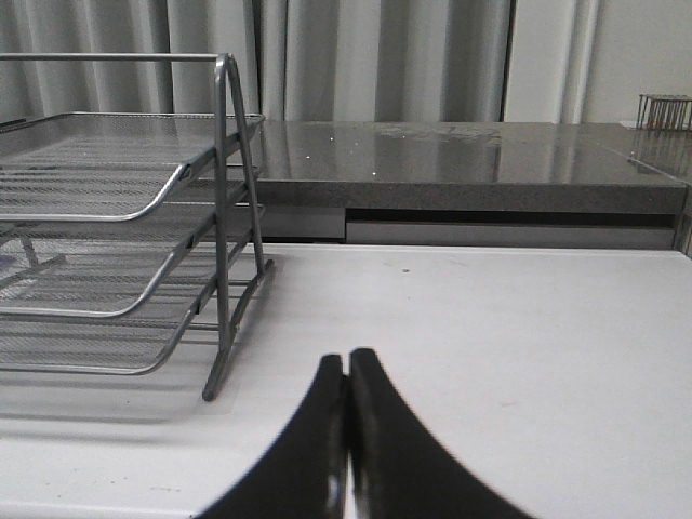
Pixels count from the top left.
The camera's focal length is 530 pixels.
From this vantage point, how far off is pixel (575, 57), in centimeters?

119.6 cm

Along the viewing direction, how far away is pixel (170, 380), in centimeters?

46.3 cm

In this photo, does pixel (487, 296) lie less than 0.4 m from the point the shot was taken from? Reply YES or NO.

NO

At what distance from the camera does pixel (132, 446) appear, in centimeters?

39.0 cm

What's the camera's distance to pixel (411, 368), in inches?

18.9 in

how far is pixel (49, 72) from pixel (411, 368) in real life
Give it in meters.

1.278 m

